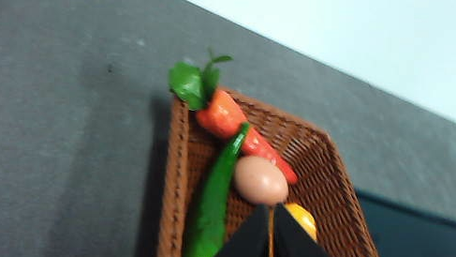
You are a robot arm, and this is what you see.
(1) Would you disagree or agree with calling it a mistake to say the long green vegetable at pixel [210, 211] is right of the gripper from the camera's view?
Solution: Agree.
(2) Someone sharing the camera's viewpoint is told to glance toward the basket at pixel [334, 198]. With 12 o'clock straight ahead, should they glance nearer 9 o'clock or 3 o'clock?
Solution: 3 o'clock.
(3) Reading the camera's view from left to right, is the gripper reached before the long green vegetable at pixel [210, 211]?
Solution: No.
